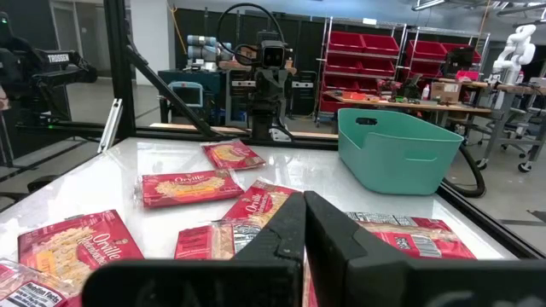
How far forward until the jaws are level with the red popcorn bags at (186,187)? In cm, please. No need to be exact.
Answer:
Approx. 32cm
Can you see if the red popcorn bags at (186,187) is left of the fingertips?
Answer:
Yes
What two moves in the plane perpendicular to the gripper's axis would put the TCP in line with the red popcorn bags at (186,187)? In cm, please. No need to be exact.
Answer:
Left 16cm, down 16cm
